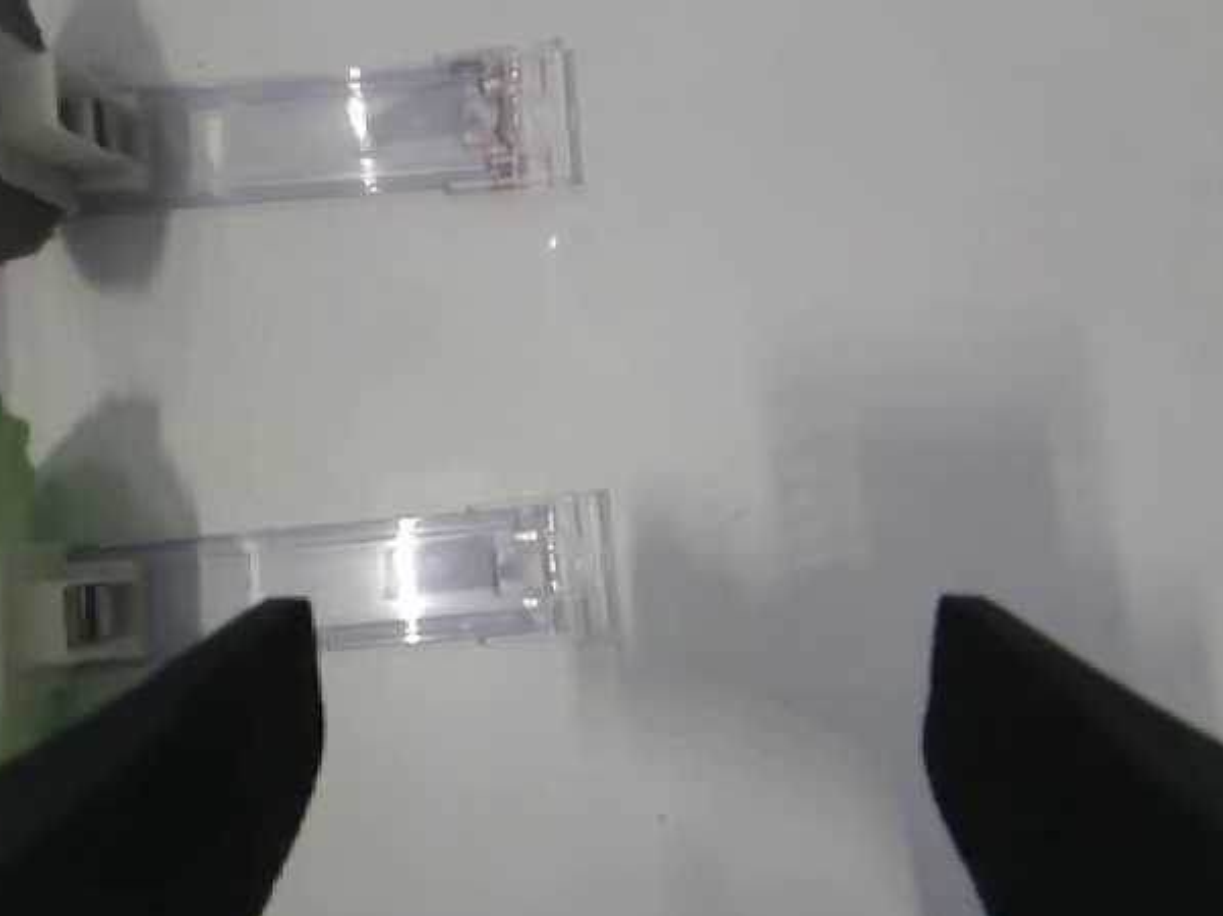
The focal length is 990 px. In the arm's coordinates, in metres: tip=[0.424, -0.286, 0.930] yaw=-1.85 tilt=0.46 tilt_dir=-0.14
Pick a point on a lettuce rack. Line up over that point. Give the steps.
Lettuce rack: at (448, 573)
Where the gripper would land: (657, 592)
Error right in the image ≈ -0.057 m
Error up in the image ≈ 0.004 m
Image right, in the arm's axes = (cos(yaw), sin(yaw)) = (cos(-1.85), sin(-1.85)) = (-0.276, -0.961)
Image up, in the arm's axes = (-sin(yaw), cos(yaw)) = (0.961, -0.276)
Move = error right · image right + error up · image up = -0.057 · (-0.276, -0.961) + 0.004 · (0.961, -0.276) = (0.020, 0.054) m
New position = tip + move = (0.424, -0.286) + (0.020, 0.054) = (0.444, -0.232) m
Length of the move = √(0.020² + 0.054²) = 0.058 m
Already lined up (within 0.02 m)? 0.058 ≥ 0.02, so no
